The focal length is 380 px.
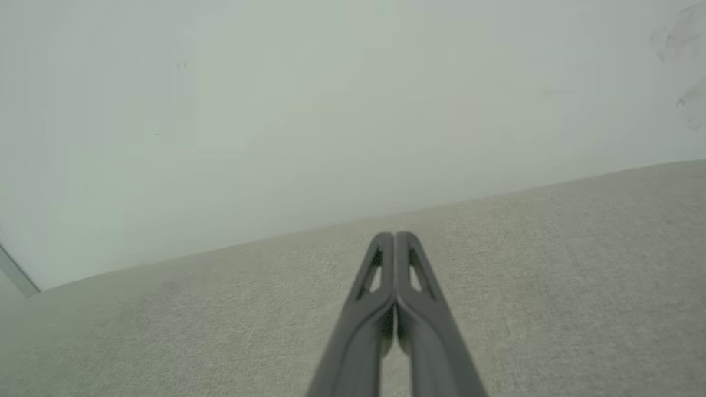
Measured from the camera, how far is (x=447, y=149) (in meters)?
0.61

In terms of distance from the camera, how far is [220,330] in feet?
1.14

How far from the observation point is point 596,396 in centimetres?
18.6

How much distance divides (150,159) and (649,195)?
2.525 feet

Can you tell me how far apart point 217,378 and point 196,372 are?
2.6 centimetres

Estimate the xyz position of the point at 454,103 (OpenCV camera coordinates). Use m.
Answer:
(0.157, -0.147, 0.578)

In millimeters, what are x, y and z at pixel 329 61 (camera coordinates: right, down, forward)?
(-35, -208, 589)

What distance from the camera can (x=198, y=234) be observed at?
0.78 meters

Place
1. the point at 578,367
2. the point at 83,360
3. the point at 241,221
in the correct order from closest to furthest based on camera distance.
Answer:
the point at 578,367
the point at 83,360
the point at 241,221

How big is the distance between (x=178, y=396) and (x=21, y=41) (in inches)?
27.79

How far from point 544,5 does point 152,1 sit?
0.57m

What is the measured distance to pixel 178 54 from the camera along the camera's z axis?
24.88 inches

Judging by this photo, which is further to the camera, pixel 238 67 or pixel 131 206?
pixel 131 206

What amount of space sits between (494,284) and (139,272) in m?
0.52

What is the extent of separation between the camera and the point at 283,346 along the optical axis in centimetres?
30.1

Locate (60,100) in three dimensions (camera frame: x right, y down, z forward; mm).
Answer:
(-516, -173, 710)

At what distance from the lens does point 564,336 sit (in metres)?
0.23

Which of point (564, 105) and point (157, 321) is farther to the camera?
point (564, 105)

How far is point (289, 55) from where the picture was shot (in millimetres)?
597

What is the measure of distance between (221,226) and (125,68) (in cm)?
31.0

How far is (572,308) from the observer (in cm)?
24.3

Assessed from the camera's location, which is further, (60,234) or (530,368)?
(60,234)

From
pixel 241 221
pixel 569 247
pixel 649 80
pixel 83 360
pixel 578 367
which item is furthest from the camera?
pixel 241 221
